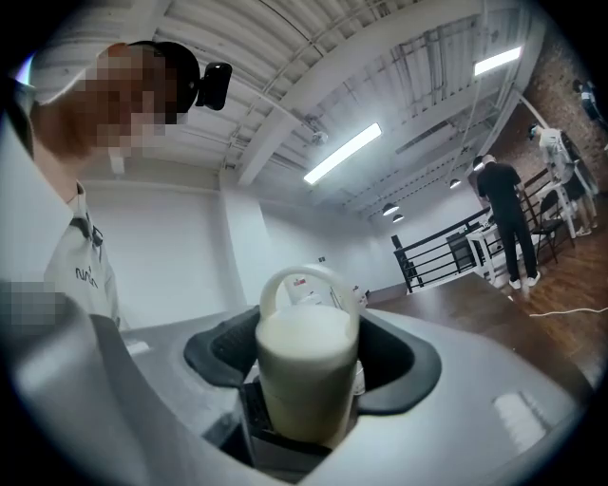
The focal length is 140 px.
I'd like the distance from the camera to the point at [326, 121]. [feet] Reply in plain English.
Roughly 5.1 ft.

Give the depth of the cream lid near [306, 365] relative to the camera. [feet] Reply in plain English.
0.2 ft or so.

Give me the depth of the point at [306, 177]. [feet] Reply in plain English.
It's about 5.8 ft away.

How far away does the point at [332, 245] sit from the point where this was shot, in feet? Reply in plain English.
The point at [332, 245] sits about 10.3 ft away.

How far back from the lens is the point at [217, 284], in feet? Reply in plain English.
The camera is 4.3 ft from the point at [217, 284].

In terms of distance to the camera, which is greater: the point at [199, 268] or the point at [308, 168]? Reply in plain English.
The point at [308, 168] is further.

What's the distance from my viewpoint to the point at [380, 249], in feet? Reply in plain English.
Somewhere near 17.4 ft.

